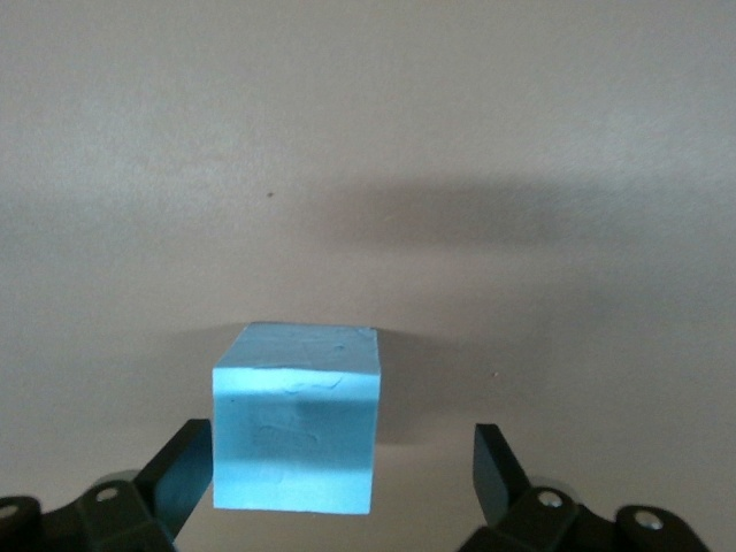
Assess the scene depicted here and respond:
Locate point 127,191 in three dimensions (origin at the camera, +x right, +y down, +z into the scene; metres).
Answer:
(-0.112, -0.041, 0.203)

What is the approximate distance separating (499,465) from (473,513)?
143 mm

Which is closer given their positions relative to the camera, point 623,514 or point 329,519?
point 623,514

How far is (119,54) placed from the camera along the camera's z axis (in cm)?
19.2

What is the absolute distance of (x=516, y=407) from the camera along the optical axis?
23.2 centimetres

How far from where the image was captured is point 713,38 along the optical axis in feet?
0.663

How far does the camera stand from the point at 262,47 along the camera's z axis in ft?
0.637

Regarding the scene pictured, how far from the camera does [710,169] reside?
213mm

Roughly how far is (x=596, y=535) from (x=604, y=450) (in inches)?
6.33

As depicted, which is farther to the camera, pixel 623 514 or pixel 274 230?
pixel 274 230

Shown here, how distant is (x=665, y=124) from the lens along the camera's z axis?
209mm

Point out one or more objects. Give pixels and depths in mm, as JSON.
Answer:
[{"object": "light sky-blue block", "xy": [297, 420], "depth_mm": 165}]

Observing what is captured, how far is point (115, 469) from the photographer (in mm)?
229

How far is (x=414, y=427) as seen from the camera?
0.761 feet

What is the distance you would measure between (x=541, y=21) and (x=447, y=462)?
0.219m

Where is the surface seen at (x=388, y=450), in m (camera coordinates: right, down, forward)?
(0.009, 0.089, 0.234)

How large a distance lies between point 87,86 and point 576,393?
276 mm

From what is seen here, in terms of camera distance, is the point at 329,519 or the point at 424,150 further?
the point at 329,519
